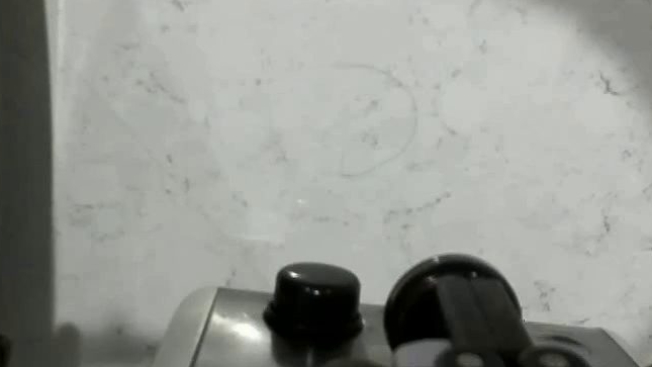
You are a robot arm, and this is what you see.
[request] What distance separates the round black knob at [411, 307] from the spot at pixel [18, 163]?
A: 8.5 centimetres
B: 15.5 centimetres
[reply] B: 15.5 centimetres
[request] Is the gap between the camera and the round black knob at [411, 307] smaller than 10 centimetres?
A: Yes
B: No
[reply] B: No
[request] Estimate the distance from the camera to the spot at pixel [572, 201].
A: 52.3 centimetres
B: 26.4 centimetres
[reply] B: 26.4 centimetres
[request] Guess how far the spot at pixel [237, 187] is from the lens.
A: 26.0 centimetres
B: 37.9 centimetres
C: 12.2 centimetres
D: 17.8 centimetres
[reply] A: 26.0 centimetres
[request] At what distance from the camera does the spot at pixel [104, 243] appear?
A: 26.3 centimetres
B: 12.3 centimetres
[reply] A: 26.3 centimetres
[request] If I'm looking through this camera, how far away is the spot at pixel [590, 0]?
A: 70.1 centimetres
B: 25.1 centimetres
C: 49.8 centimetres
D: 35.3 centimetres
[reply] B: 25.1 centimetres
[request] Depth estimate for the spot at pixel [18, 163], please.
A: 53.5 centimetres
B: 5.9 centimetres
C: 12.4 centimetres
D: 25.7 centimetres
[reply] D: 25.7 centimetres
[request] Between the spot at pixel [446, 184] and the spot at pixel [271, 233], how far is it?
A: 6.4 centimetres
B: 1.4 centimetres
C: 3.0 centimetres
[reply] A: 6.4 centimetres
